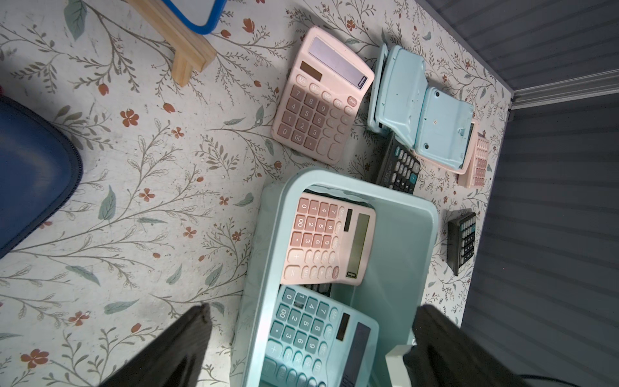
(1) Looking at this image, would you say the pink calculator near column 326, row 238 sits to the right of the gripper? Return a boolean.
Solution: True
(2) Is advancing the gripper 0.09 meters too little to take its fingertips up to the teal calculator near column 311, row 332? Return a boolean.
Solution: True
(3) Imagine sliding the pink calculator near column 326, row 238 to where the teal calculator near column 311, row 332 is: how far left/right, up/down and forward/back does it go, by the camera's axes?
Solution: 0.022 meters to the left, 0.114 meters down and 0.019 meters back.
